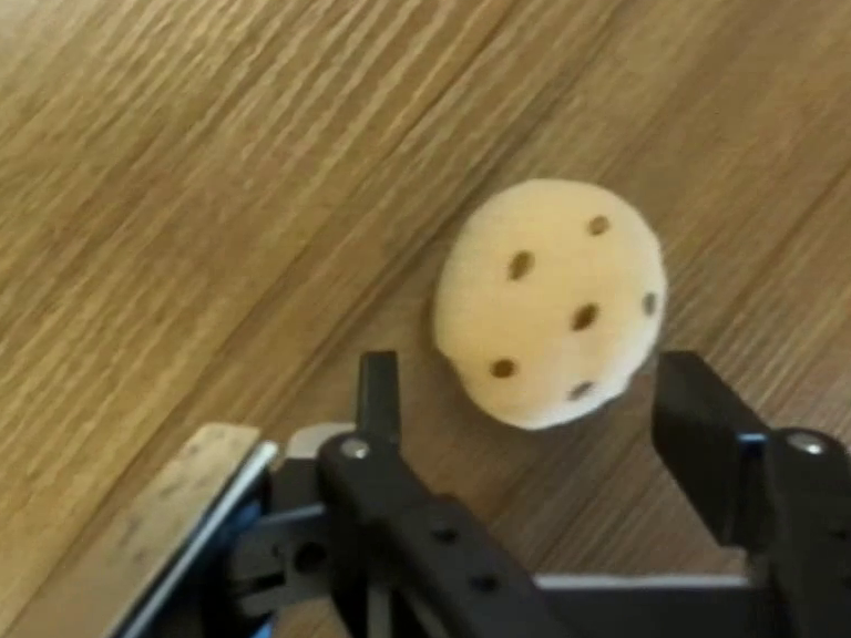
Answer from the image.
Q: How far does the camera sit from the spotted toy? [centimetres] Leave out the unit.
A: 16.8
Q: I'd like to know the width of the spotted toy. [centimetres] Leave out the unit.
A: 4.9
